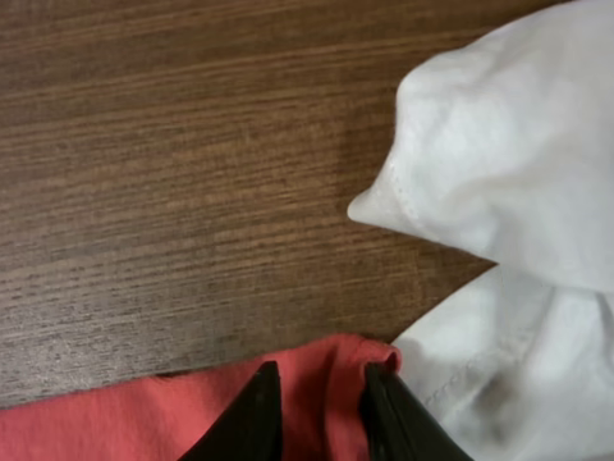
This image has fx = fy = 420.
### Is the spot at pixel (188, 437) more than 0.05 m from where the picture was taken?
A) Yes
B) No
A

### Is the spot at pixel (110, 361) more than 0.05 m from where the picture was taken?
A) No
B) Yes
B

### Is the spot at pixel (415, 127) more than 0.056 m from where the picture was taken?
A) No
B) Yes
B

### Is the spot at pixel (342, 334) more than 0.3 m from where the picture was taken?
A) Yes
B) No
B

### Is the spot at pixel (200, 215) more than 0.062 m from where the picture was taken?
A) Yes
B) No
A

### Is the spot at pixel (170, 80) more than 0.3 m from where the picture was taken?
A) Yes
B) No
B

